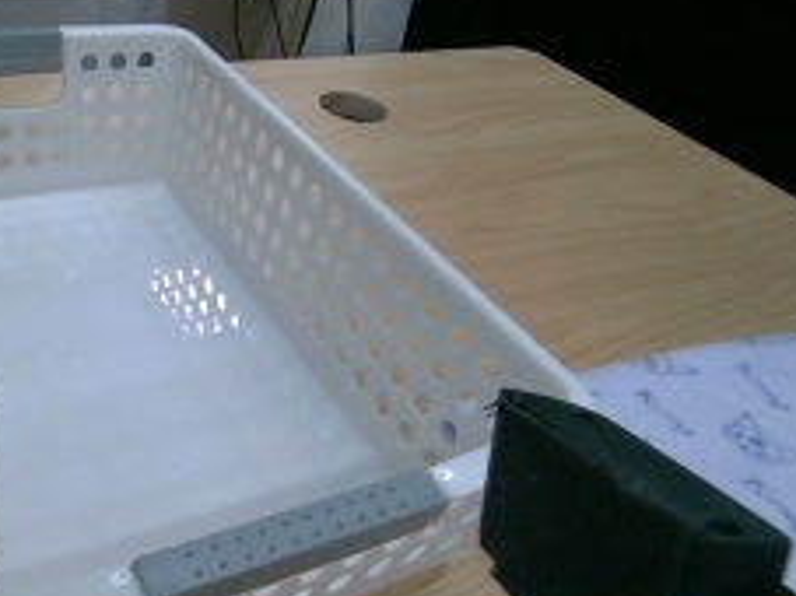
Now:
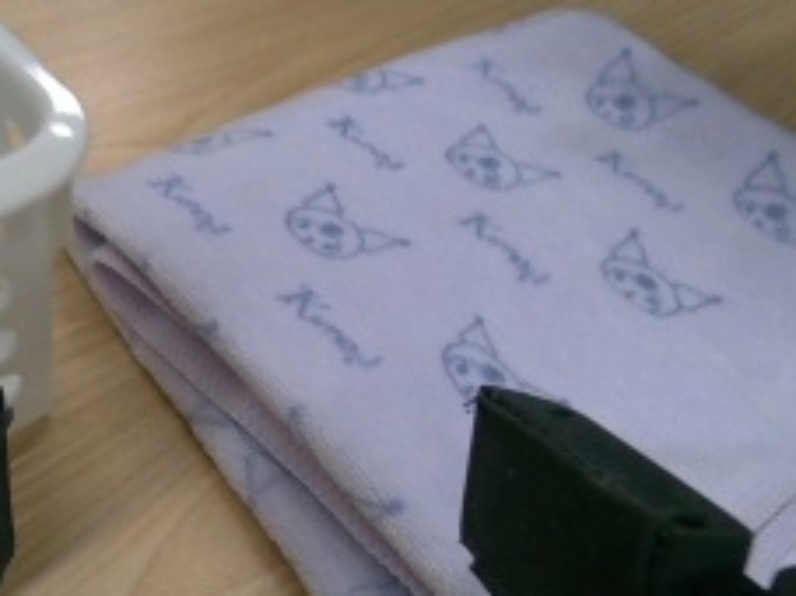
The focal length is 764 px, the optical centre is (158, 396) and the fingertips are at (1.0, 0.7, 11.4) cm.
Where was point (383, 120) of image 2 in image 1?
[673, 397]
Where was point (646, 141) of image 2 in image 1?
out of view
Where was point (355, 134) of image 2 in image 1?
[655, 404]
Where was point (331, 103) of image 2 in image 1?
[633, 378]
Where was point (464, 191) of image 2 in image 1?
[742, 460]
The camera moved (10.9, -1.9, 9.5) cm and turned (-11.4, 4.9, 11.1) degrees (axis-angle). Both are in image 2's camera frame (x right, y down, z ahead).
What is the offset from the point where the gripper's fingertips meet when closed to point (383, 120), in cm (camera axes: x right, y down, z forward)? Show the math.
Match in image 1: (673, 397)
Lens distortion: small
With the camera's turn undone = (673, 397) rotated by (11.4, -4.9, -11.1) degrees = (574, 156)
Shift in x = 574 − 383 = 191 px
Pixels from centre = 574 − 158 = 416 px
Depth = (focal length × move right − pixels from centre × move ahead) ÷ shift = (764 × 10.9 − 416 × 9.5) ÷ 191 = (8327.6 − 3952) ÷ 191 = 4375.6 ÷ 191 = 22.9 cm
Right of the camera = (x − centre x) × depth ÷ focal length = (383 − 158) × 22.9 ÷ 764 = 6.7 cm
Down from the camera = (y − centre y) × depth ÷ focal length = (120 − 396) × 22.9 ÷ 764 = -8.3 cm
From the fingertips = (right, down, depth) − fingertips = (6.7, -8.3, 22.9) − (1.0, 0.7, 11.4) = (5.7, -9.0, 11.5) cm
Between the fingers? no
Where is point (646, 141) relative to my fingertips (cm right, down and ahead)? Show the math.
Match in image 1: out of view, so can't triangulate
Depth ≈ 22.2 cm
Right of the camera ≈ 14.4 cm
Down from the camera ≈ -7.5 cm
From the fingertips = (right, down, depth) − fingertips = (14.4, -7.5, 22.2) − (1.0, 0.7, 11.4) = (13.4, -8.2, 10.8) cm
Between the fingers? no
